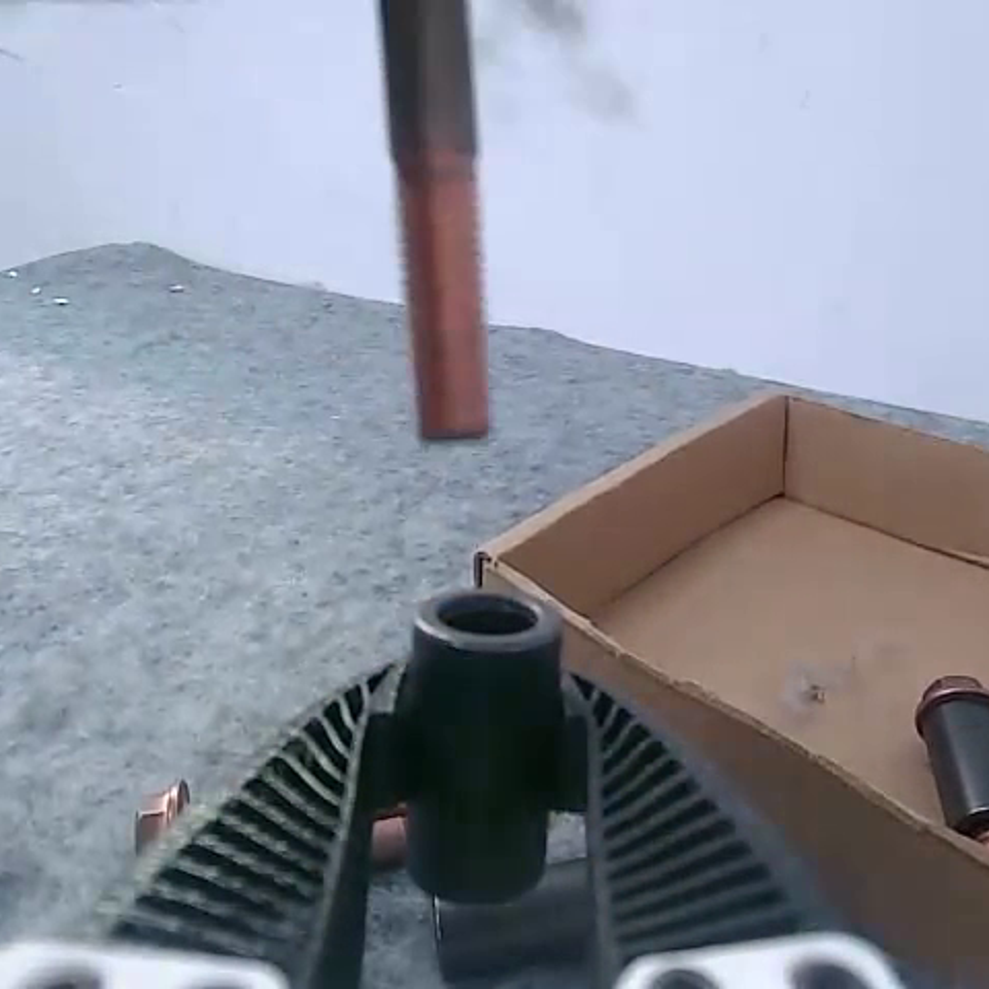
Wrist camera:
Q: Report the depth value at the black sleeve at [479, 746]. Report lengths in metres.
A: Approximately 0.109 metres.
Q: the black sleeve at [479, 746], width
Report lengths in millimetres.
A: My estimate is 20 millimetres.
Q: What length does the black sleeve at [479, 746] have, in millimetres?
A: Looks like 38 millimetres.
